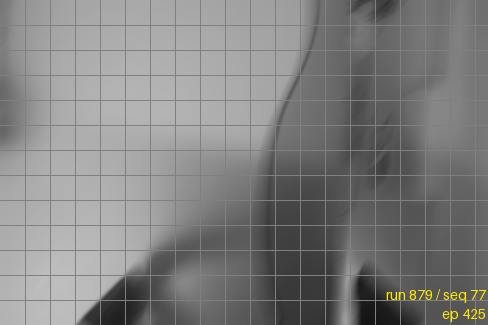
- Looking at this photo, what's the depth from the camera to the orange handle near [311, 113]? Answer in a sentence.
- Looking through the camera, the orange handle near [311, 113] is about 9.1cm away.
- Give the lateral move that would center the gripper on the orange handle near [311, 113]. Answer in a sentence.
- In the left-right direction, the orange handle near [311, 113] is displaced from the claw by 2.2cm to the right.
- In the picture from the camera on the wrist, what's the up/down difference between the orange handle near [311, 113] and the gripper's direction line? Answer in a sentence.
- To bring the jaws onto the orange handle near [311, 113] vertically in the wrist view, the gripper should travel 5.5cm up.
